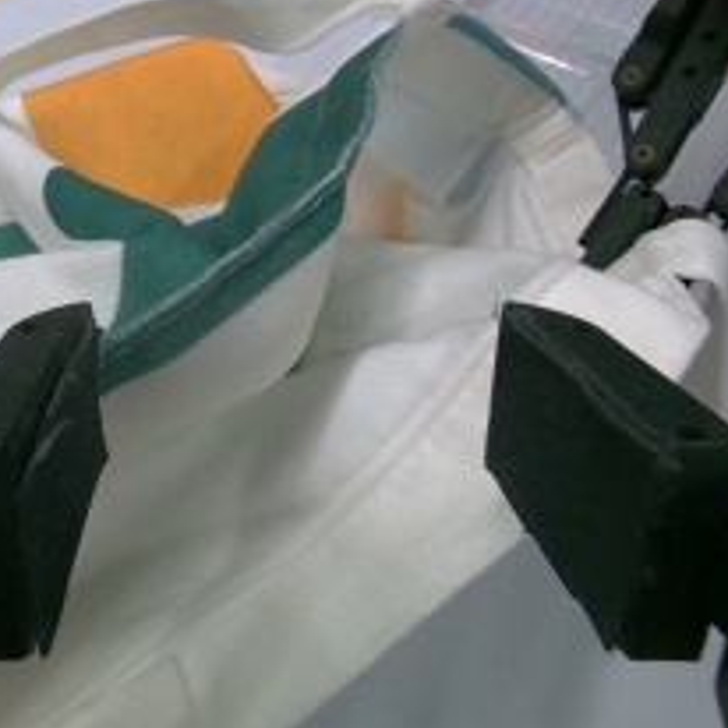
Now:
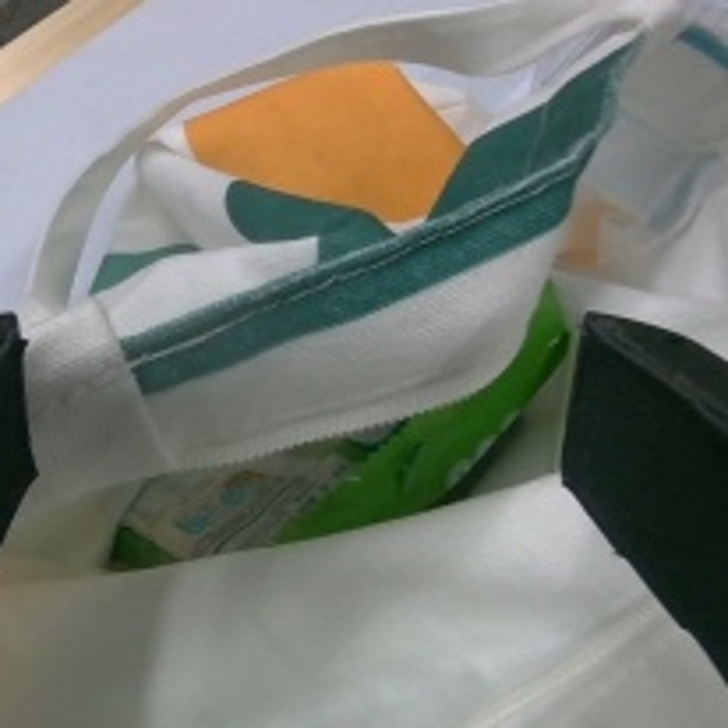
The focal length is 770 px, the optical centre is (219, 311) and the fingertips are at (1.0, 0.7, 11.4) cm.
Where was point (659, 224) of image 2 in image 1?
[455, 202]
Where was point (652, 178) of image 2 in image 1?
[447, 160]
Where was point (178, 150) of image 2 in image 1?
[15, 122]
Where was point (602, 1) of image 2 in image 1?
out of view
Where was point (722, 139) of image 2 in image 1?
[507, 124]
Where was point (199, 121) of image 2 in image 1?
[38, 93]
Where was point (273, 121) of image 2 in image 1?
[114, 96]
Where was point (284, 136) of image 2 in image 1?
[124, 111]
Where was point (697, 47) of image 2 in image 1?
[470, 36]
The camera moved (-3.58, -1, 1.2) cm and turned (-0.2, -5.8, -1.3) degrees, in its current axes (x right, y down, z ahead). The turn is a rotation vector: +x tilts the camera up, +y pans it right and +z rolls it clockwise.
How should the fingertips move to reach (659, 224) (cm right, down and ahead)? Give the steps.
Match in image 1: (455, 202)
Lens distortion: small
Corrected for the turn = (455, 202) rotated by (0.2, 5.8, 1.3) degrees = (546, 202)
Parallax in x = 546 - 659 = -113 px
Pixels from centre = 546 - 219 = 327 px
Depth = (focal length * move right - pixels from centre * move ahead) / parallax = (770 * (-3.58) - 327 * 1.2) / (-113) = (-2756.6 - 392.4) / (-113) = -3149 / (-113) = 27.9 cm
Right of the camera: about 16.1 cm
Down from the camera: about -3.2 cm
Offset = (right, down, depth) - fingertips = (16.1, -3.2, 27.9) - (1.0, 0.7, 11.4) = (15.1, -3.9, 16.5) cm
Is that point where the fingertips would close? no
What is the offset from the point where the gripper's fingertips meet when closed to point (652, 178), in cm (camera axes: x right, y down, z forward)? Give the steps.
Match in image 1: (447, 160)
Lens distortion: small
Corrected for the turn = (447, 160) rotated by (0.2, 5.8, 1.3) degrees = (538, 158)
Parallax in x = 538 - 652 = -114 px
Pixels from centre = 538 - 219 = 319 px
Depth = (focal length * move right - pixels from centre * move ahead) / parallax = (770 * (-3.58) - 319 * 1.2) / (-114) = (-2756.6 - 382.8) / (-114) = -3139.4 / (-114) = 27.5 cm
Right of the camera = (x - centre x) * depth / focal length = (652 - 219) * 27.5 / 770 = 15.5 cm
Down from the camera = (y - centre y) * depth / focal length = (178 - 311) * 27.5 / 770 = -4.8 cm
Offset = (right, down, depth) - fingertips = (15.5, -4.8, 27.5) - (1.0, 0.7, 11.4) = (14.5, -5.5, 16.1) cm
Is that point where the fingertips would close? no
